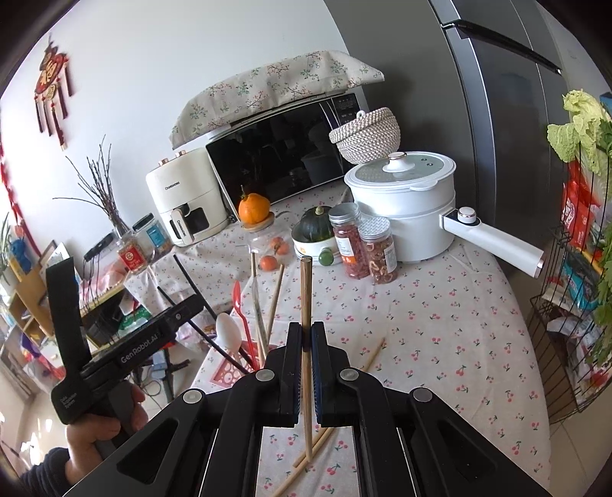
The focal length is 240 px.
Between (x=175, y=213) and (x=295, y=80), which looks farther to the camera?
(x=175, y=213)

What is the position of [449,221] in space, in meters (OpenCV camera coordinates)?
(0.249, -0.083, 0.355)

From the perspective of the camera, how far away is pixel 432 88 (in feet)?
1.389

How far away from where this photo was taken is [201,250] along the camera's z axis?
0.718 metres

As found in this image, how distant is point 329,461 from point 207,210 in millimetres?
717

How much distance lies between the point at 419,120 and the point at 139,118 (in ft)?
3.404

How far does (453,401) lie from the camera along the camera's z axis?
8.88 inches

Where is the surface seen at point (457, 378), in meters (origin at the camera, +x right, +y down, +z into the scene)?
(0.203, 0.148, 0.248)

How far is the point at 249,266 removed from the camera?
30.37 inches

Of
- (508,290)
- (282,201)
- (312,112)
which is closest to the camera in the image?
(508,290)

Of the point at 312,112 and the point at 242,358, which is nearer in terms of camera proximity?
the point at 242,358

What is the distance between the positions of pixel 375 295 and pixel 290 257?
27.3 centimetres

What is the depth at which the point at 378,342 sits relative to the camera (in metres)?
0.350

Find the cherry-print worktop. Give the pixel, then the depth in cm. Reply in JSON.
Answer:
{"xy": [440, 317], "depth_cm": 33.4}

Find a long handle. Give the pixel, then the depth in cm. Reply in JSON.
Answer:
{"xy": [500, 243], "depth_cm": 27.0}

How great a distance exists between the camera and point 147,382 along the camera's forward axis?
2.635ft

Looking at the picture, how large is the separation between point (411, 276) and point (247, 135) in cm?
52.7

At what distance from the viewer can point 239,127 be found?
52.1cm

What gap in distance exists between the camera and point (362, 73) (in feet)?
1.473
